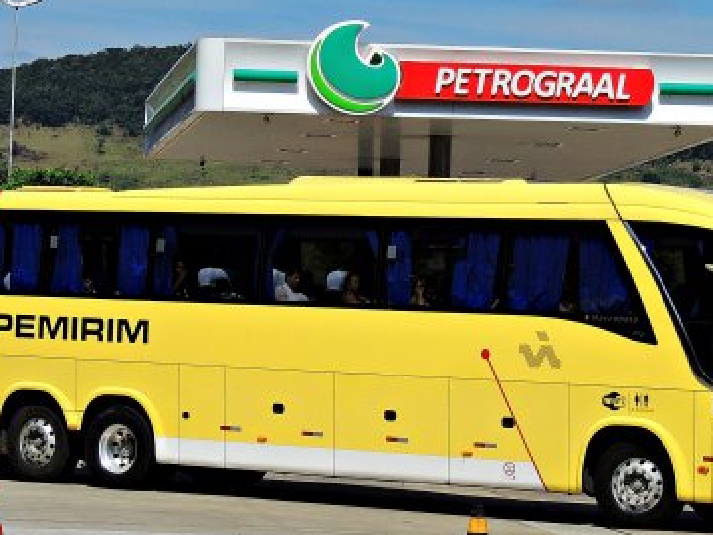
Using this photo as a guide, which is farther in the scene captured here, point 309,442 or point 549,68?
point 549,68

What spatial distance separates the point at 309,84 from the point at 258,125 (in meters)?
4.49

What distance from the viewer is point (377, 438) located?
985 inches

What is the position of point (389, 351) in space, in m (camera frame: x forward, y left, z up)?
(25.02, -0.36, -0.93)

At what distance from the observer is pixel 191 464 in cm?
2620

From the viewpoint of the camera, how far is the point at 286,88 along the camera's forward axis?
44265 mm

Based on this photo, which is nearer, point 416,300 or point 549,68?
point 416,300

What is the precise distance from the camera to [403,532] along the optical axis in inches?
874

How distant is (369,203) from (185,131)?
24744 millimetres

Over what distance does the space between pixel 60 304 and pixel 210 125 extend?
69.6ft

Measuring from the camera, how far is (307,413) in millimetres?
25484

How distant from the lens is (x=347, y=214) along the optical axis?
25.5 m

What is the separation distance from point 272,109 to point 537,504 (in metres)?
18.3

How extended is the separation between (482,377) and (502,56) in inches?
837

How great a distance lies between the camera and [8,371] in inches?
1075

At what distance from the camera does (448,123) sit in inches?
1848

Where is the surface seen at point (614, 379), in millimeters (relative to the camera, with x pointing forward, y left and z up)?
(23651, -2706, -1172)

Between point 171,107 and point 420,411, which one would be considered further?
point 171,107

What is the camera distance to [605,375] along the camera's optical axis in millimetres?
23730

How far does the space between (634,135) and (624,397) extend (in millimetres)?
26358

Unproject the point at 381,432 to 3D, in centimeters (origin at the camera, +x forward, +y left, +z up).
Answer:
(2499, -27, -182)
